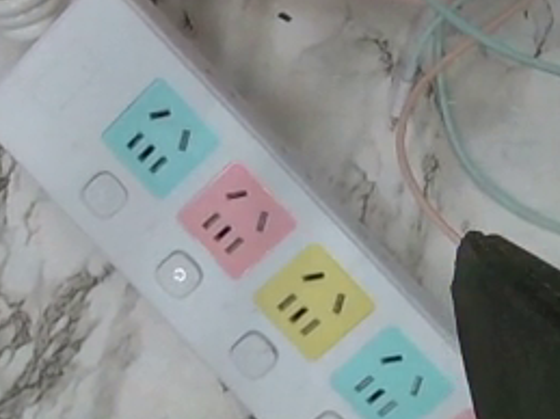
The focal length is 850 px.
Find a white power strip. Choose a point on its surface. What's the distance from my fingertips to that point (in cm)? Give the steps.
Where the fingertips would meet: at (209, 255), depth ≈ 14.9 cm
White power strip: at (310, 322), depth ≈ 32.0 cm
Forward = object depth - fingertip depth = 32.0 - 14.9 = 17.1 cm
Right of the fingertips ≈ 3.1 cm
Down from the fingertips ≈ 4.7 cm
Distance = √(forward² + right² + down²) = √(17.1² + 3.1² + 4.7²) = 18.0 cm
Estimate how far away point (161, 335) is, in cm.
37.2
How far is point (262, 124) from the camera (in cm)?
32.8
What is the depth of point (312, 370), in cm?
32.2
